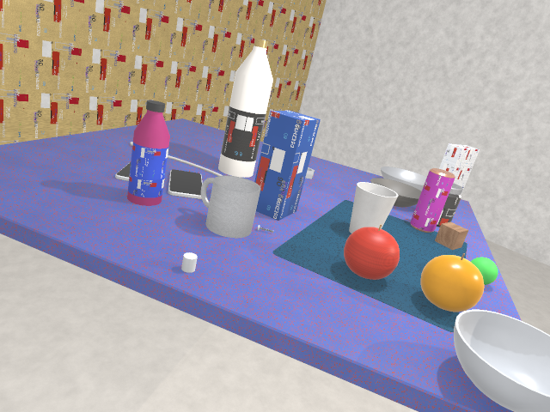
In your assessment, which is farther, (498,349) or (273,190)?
(273,190)

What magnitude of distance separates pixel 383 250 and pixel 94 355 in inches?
49.26

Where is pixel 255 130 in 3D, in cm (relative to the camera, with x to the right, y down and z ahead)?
(-4.5, -17.5, 95.8)

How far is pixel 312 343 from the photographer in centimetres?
46.7

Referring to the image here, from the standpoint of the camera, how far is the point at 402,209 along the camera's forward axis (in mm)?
1035

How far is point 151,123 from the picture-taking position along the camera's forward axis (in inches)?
26.43

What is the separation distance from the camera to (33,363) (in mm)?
1355

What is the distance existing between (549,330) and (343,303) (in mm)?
2420

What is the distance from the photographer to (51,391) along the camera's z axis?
1272mm

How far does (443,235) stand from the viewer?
0.86 m

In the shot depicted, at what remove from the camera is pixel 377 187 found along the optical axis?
2.695 feet

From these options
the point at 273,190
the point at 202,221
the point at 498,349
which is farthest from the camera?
the point at 273,190

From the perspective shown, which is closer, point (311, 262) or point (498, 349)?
point (498, 349)

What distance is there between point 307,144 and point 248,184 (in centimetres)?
14.4

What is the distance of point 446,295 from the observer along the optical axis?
1.880ft

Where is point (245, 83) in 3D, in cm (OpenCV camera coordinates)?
(-6.6, -27.2, 91.4)

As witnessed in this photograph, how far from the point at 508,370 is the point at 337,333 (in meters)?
0.21

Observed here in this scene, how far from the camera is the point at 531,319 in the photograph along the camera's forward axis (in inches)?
97.09

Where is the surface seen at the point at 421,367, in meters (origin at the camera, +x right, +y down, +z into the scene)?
(0.165, 0.183, 0.472)

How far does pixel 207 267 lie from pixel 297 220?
28.5 cm

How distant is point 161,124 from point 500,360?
588mm

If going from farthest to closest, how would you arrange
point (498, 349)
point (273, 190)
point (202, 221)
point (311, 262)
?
point (273, 190) → point (202, 221) → point (311, 262) → point (498, 349)
